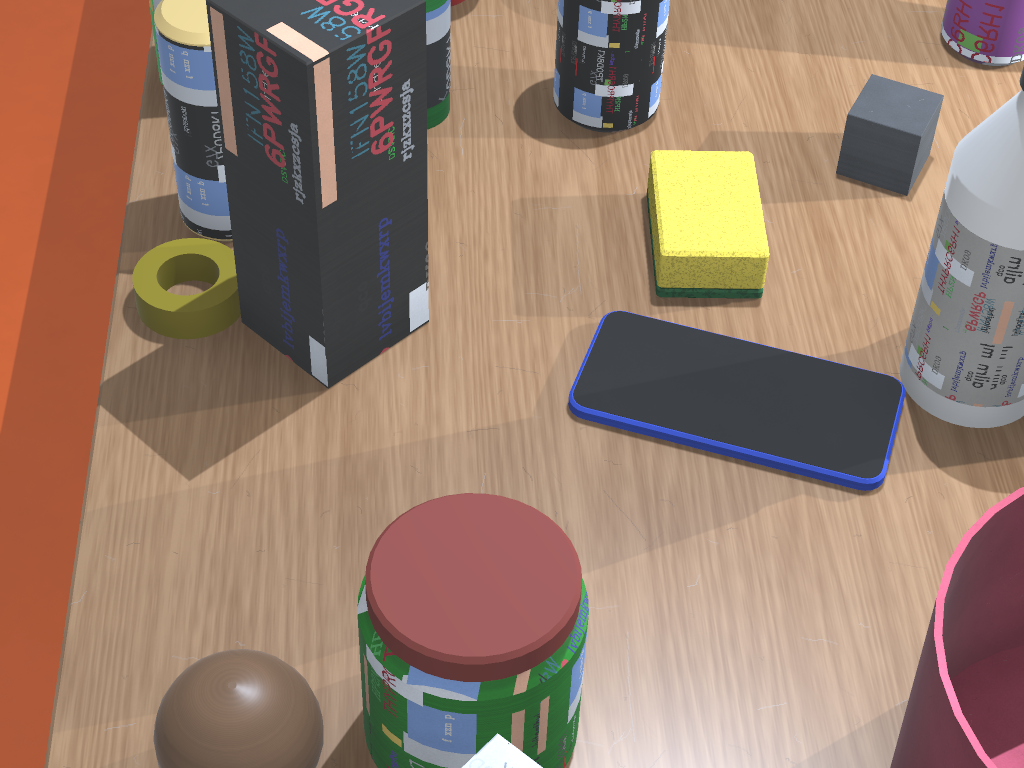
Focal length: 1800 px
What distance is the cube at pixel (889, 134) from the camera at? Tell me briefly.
99.2 cm from the camera.
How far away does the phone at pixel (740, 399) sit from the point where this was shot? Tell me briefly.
Its depth is about 88.8 cm.
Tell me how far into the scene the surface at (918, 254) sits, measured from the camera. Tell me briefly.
That's 98.0 cm.
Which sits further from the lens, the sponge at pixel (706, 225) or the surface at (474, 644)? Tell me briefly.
That's the sponge at pixel (706, 225).
